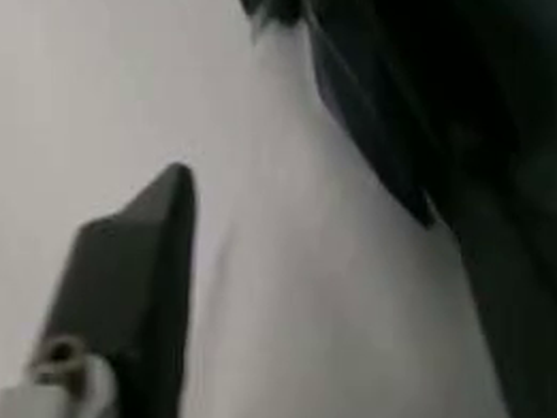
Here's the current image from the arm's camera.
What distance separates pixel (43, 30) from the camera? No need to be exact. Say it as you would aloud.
two hundred seventy-eight millimetres

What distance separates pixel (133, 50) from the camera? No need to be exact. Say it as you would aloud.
two hundred forty-four millimetres

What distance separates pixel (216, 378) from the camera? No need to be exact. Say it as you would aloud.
two hundred seventy millimetres

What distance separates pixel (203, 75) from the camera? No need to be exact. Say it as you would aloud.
two hundred twenty-three millimetres

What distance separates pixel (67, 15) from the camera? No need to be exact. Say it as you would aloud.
two hundred sixty-three millimetres

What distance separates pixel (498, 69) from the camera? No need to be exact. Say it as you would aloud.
one hundred forty-six millimetres

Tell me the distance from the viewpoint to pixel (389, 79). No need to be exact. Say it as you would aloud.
one hundred twenty-six millimetres

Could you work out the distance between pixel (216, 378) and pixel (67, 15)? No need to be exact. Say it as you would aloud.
one hundred twenty millimetres

